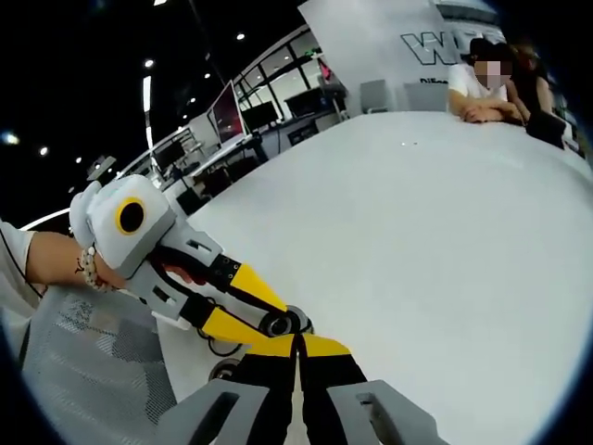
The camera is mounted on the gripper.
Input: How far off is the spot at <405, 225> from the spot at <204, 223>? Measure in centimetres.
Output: Roughly 40.9 centimetres.
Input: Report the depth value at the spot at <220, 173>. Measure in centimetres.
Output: I'd say 327.4 centimetres.
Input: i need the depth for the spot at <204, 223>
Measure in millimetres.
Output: Approximately 422 millimetres.
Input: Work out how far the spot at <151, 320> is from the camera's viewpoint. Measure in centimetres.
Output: The camera is 23.6 centimetres from the spot at <151, 320>.
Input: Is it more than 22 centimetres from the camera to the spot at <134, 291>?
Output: no
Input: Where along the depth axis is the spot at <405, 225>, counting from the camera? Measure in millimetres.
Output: Around 188 millimetres.
